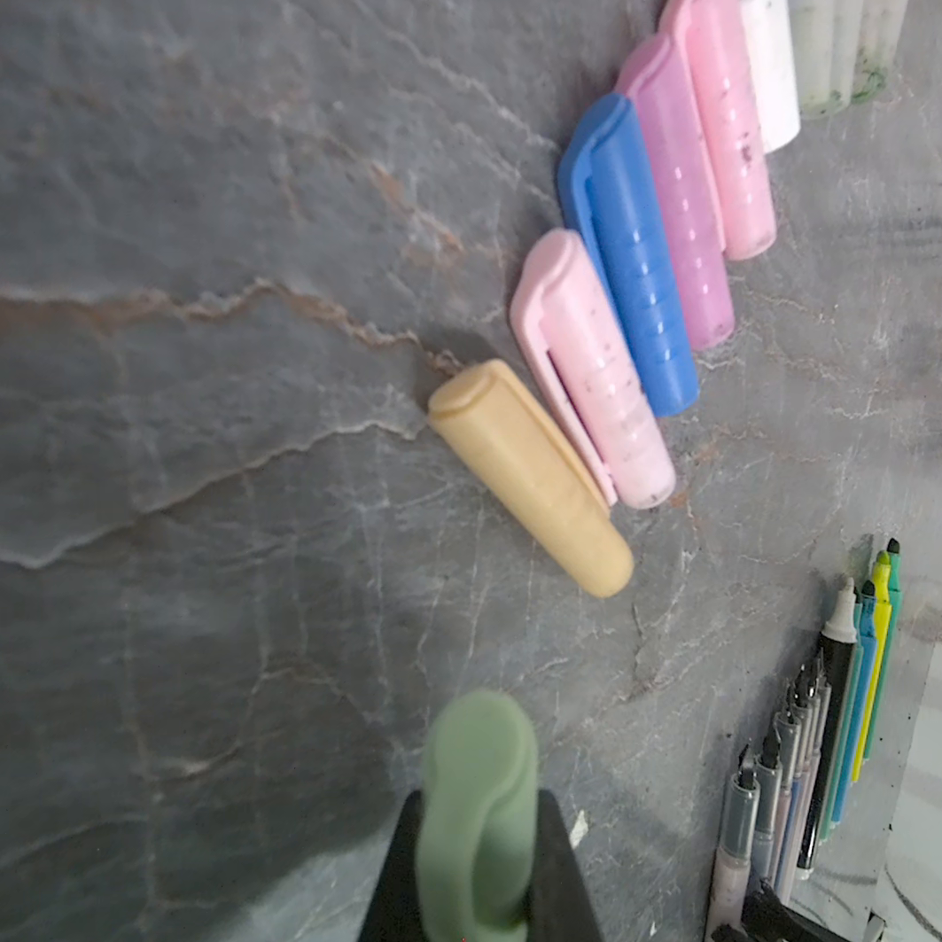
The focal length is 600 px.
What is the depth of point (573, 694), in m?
0.138
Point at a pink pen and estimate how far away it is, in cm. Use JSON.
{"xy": [567, 333], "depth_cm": 10.2}
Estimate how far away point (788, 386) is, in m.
0.200
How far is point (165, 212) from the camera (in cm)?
6.4
